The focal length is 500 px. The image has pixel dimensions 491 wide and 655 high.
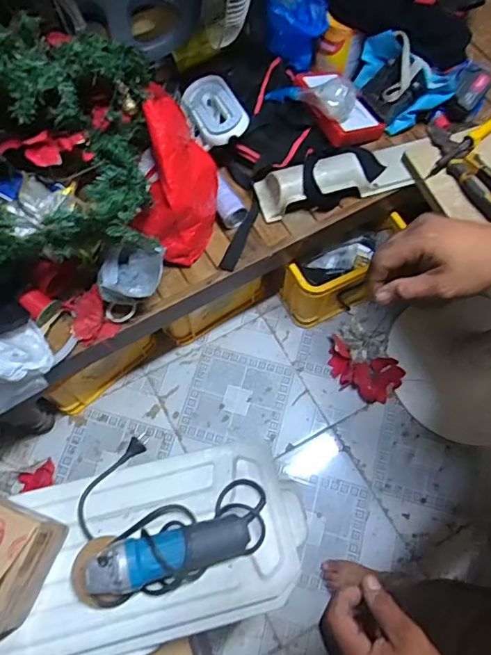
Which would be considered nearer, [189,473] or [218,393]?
[189,473]

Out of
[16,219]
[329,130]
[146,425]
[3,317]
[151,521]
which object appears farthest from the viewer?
[146,425]

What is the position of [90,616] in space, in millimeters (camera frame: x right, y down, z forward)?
(-244, 453, 787)

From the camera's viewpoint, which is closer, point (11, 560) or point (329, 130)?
point (11, 560)

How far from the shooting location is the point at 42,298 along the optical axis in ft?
3.526

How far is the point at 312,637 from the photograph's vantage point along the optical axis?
48.22 inches

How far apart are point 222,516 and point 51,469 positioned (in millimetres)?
754

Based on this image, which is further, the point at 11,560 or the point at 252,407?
the point at 252,407

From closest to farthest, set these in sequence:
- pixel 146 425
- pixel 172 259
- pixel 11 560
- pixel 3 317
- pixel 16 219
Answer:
pixel 11 560 → pixel 16 219 → pixel 3 317 → pixel 172 259 → pixel 146 425

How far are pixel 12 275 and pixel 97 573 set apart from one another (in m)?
0.612

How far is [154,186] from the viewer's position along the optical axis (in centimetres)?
106.8

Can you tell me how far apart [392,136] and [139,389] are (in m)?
1.009

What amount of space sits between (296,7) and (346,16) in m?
0.138

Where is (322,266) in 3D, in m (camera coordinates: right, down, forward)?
(0.222, -0.176, 1.452)

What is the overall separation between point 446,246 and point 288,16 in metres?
1.050

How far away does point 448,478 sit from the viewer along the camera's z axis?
4.477ft

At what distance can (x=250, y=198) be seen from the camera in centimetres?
125.2

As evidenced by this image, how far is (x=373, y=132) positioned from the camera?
1344 millimetres

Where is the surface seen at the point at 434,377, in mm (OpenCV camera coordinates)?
(542, 143, 1441)

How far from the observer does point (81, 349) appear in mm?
1152

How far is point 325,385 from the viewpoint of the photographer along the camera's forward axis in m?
1.483

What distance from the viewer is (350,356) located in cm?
148.1

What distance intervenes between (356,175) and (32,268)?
0.793 m
